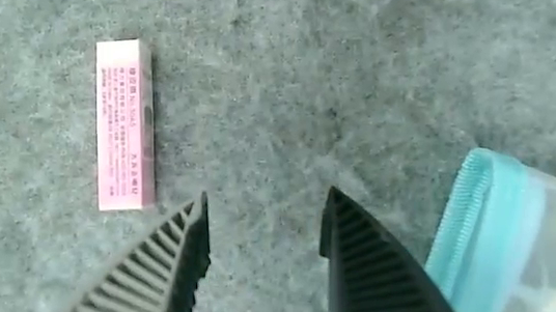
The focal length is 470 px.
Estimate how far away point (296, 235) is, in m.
0.16
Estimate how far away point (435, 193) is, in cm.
16.1
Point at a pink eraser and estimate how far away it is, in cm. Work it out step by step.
Position in the image: (123, 125)
Edges: (124, 39), (126, 209)
Size in pixels = √((126 − 124)² + (209 − 39)²) = 170 px
Real size ≈ 6.0 cm
Depth = focal length × real size ÷ size in pixels = 470 × 6.0 ÷ 170 = 16.6 cm
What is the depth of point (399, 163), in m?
0.16
